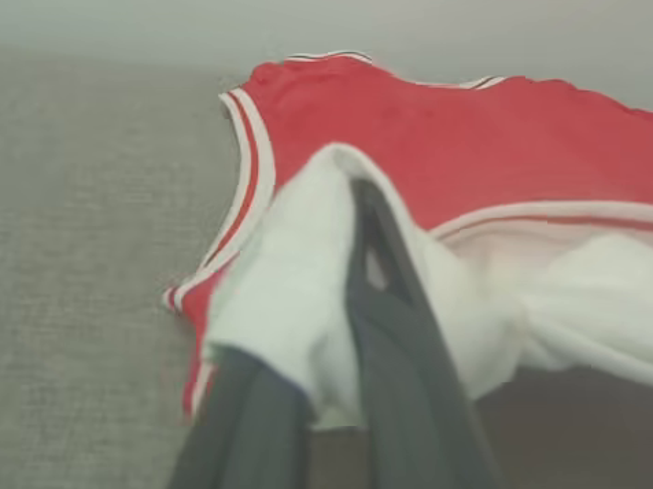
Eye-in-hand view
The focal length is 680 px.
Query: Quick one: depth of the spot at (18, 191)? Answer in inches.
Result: 10.8
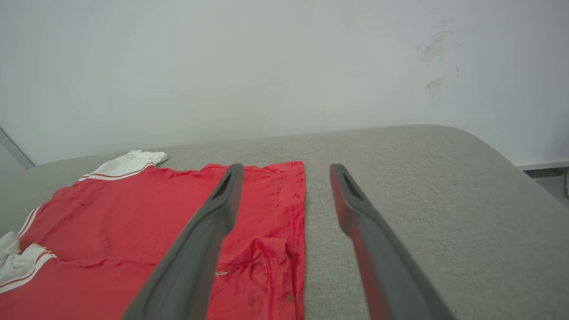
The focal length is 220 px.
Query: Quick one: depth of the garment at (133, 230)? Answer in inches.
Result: 11.1
